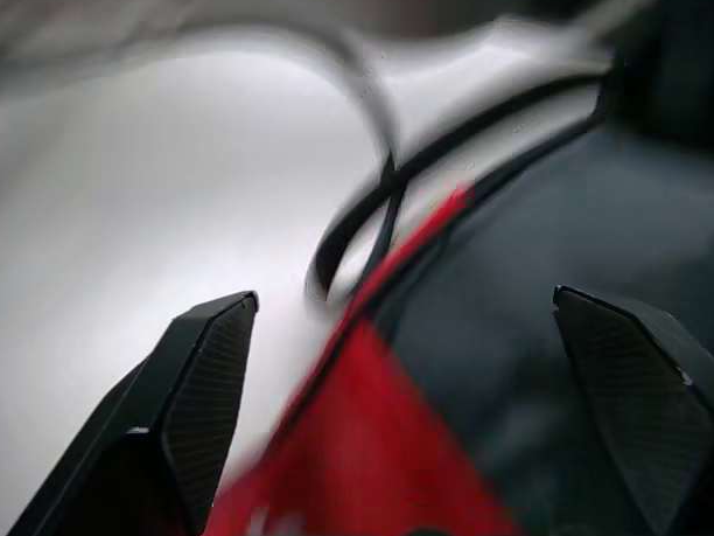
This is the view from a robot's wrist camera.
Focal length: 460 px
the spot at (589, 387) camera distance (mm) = 90
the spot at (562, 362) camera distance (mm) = 104
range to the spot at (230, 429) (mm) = 84
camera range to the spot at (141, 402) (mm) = 63
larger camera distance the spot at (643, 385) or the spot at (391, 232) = spot at (391, 232)
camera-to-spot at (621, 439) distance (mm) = 79
